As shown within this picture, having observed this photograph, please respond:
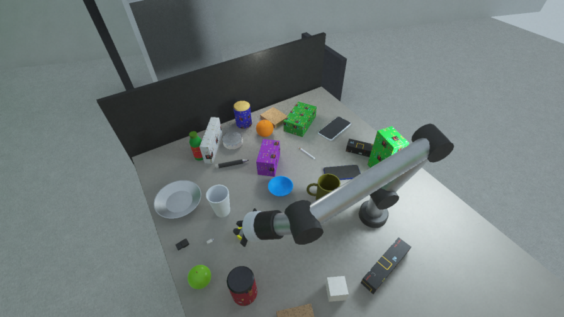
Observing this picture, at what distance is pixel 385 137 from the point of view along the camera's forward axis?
1.032m

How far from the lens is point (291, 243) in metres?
0.966

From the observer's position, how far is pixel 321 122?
1.380 metres

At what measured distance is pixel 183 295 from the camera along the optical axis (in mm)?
860

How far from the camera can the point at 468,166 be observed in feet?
7.609

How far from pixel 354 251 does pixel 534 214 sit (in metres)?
1.850

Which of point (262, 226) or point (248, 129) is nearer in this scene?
point (262, 226)

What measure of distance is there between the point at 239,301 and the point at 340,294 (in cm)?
28.0

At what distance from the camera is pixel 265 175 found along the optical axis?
1.160m

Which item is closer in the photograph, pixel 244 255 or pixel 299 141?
pixel 244 255

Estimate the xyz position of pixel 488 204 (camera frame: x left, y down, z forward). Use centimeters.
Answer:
(-146.3, 32.8, 207.8)

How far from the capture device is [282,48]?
1.316m

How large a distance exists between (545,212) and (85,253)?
10.173 ft

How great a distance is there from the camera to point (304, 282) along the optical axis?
34.68 inches

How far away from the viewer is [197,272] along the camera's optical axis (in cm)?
84.4

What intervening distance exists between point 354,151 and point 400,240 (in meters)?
0.427

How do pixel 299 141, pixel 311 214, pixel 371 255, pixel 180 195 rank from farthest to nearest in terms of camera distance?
pixel 299 141, pixel 180 195, pixel 371 255, pixel 311 214

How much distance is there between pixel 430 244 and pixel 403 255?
0.131 metres

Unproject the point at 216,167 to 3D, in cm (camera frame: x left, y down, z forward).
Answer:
(26.5, 3.7, 118.1)

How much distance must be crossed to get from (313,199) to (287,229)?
39.0 cm

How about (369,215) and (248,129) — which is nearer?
(369,215)

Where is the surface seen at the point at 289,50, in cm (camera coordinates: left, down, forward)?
(-3.3, -49.5, 134.2)

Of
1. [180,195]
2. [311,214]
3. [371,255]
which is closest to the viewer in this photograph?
[311,214]
